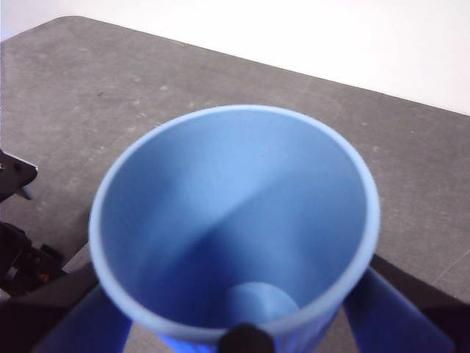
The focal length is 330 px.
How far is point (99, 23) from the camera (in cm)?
85.6
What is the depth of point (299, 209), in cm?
12.9
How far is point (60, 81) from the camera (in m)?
0.653
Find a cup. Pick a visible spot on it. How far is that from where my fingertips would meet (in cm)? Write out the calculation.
Where the fingertips would meet: at (240, 239), depth: about 13.4 cm
Cup: at (236, 216), depth: about 14.3 cm
Forward = object depth - fingertip depth = 14.3 - 13.4 = 0.9 cm
Right of the fingertips: about -0.2 cm
Down from the fingertips: about -0.8 cm
Distance = sqrt(forward^2 + right^2 + down^2) = sqrt(0.9^2 + (-0.2)^2 + (-0.8)^2) = 1.2 cm
